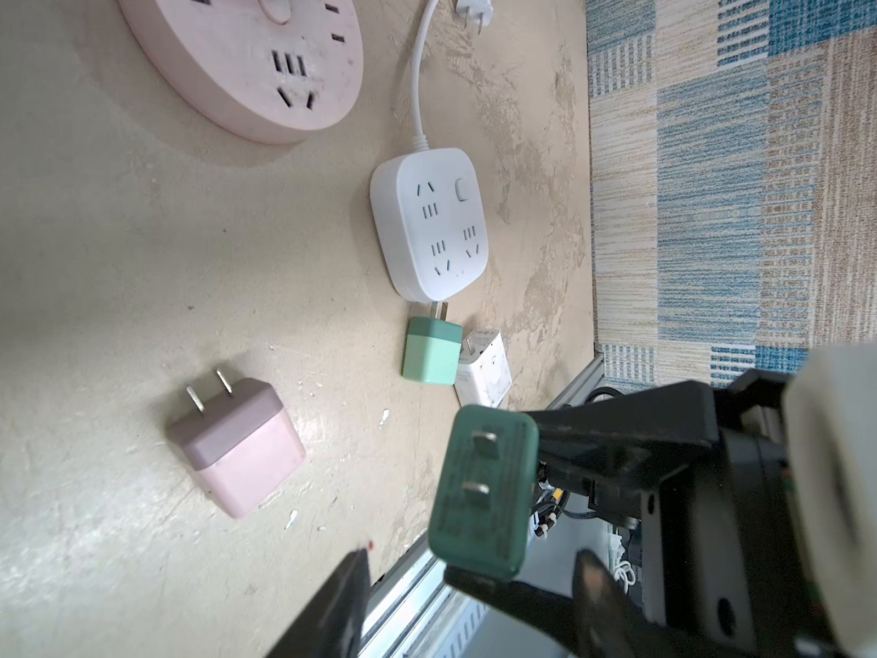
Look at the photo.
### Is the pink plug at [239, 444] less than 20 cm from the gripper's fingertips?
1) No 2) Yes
2

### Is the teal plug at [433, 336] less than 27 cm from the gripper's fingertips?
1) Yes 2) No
1

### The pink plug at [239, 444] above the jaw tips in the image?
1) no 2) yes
2

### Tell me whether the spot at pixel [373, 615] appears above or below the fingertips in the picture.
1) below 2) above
1

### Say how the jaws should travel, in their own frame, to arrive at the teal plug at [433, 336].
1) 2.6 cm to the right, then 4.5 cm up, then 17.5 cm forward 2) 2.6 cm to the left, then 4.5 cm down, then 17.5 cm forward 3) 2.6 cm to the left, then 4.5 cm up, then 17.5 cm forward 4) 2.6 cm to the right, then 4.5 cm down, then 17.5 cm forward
2

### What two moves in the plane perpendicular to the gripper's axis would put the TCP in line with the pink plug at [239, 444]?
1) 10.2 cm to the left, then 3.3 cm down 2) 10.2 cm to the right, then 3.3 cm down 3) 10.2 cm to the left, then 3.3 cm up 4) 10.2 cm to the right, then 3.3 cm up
1

